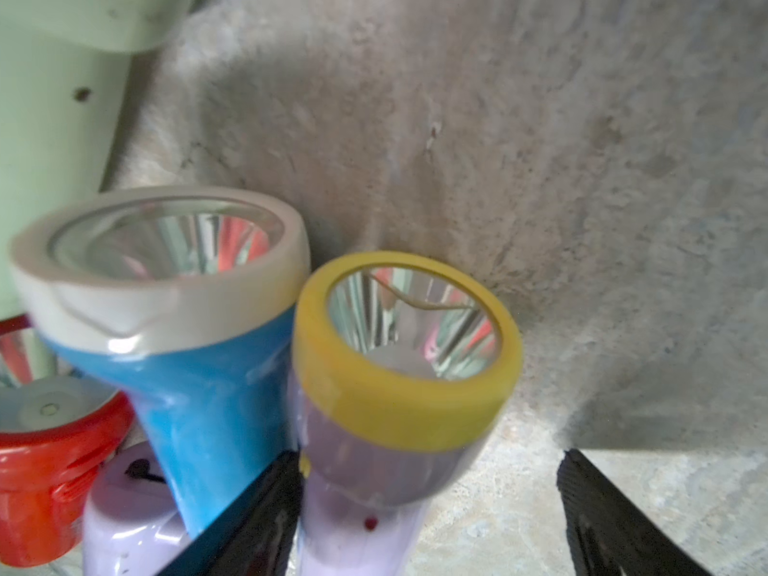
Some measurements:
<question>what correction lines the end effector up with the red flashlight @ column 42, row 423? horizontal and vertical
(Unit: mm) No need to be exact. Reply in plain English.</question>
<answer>Relative to where the gripper currently aims, the red flashlight @ column 42, row 423 lies 120 mm left and 7 mm up.</answer>
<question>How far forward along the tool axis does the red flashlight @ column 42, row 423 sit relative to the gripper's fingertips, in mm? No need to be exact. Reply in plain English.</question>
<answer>Looking down the gripper's axis, the fingertips are behind the red flashlight @ column 42, row 423 by 9 mm.</answer>
